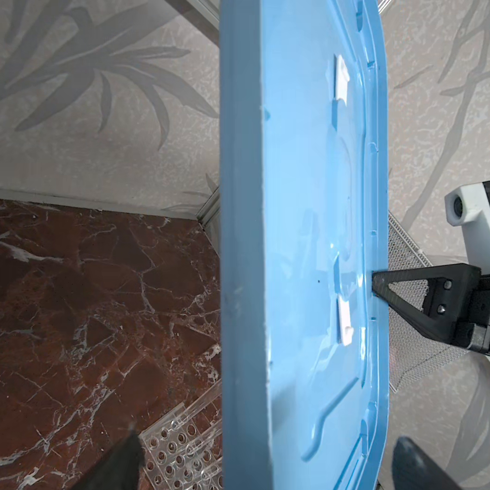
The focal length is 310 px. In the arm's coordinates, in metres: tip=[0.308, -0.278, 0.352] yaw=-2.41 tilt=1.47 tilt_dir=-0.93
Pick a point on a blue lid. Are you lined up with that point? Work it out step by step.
Blue lid: at (302, 51)
Where the gripper would land if it went straight down: below the image
Error right in the image ≈ -0.049 m
Error up in the image ≈ 0.116 m
Image right, in the arm's axes = (cos(yaw), sin(yaw)) = (cos(-2.41), sin(-2.41)) = (-0.744, -0.668)
Image up, in the arm's axes = (-sin(yaw), cos(yaw)) = (0.668, -0.744)
Move = error right · image right + error up · image up = -0.049 · (-0.744, -0.668) + 0.116 · (0.668, -0.744) = (0.114, -0.054) m
Target = tip + move = (0.308, -0.278) + (0.114, -0.054) = (0.422, -0.332) m
Length of the move = √(0.114² + (-0.054)²) = 0.126 m
Lined up (within 0.02 m)? 0.126 ≥ 0.02, so no
